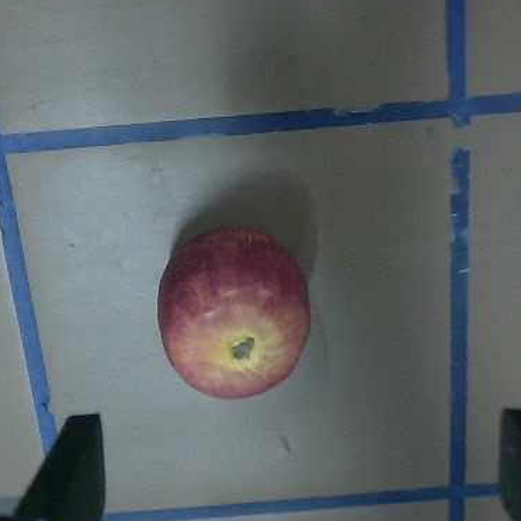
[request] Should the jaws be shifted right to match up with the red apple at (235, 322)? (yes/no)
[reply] no
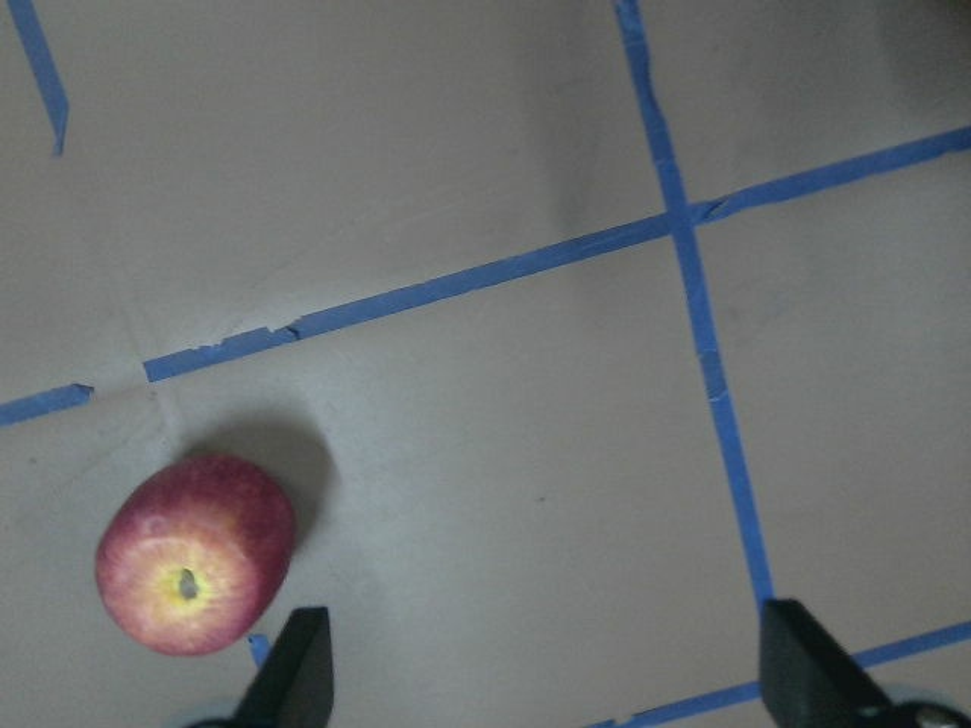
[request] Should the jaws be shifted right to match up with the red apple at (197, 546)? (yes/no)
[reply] no
